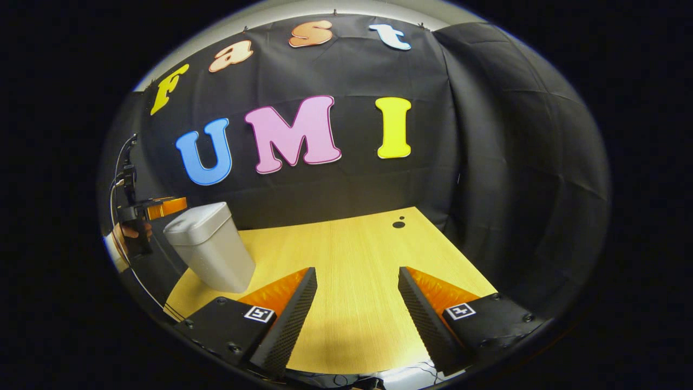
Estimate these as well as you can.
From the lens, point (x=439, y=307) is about 71mm away.
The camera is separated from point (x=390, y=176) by 710mm.
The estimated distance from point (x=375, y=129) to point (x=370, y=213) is 425mm.
